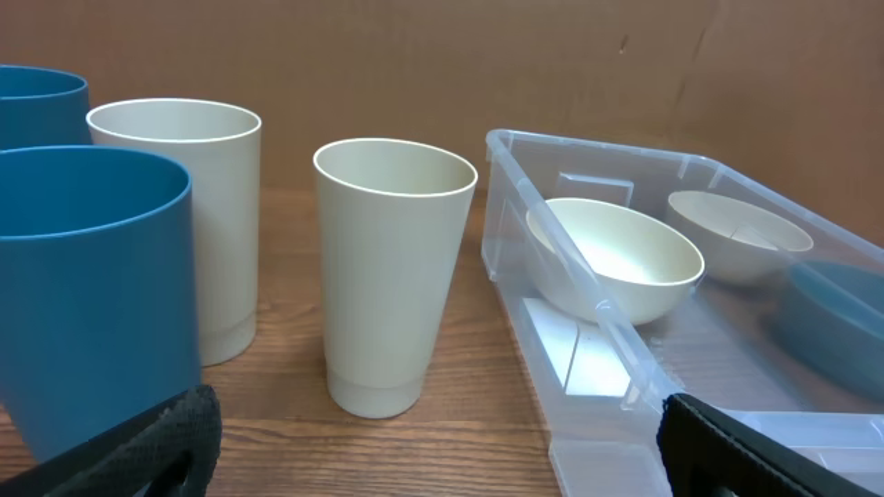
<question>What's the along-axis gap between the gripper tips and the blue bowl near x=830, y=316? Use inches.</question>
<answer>9.3 in</answer>
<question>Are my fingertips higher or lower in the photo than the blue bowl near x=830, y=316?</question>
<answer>lower</answer>
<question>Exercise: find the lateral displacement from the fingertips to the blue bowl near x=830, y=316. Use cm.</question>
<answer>right by 32.2 cm</answer>
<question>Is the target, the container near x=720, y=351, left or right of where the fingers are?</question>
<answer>right</answer>
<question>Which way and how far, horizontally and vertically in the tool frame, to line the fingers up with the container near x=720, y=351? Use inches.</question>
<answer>right by 10.2 in; down by 7.7 in</answer>
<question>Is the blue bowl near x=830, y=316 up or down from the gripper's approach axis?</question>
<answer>down</answer>
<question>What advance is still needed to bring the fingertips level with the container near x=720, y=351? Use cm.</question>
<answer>26.3 cm</answer>
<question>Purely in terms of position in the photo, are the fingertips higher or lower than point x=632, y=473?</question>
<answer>higher</answer>
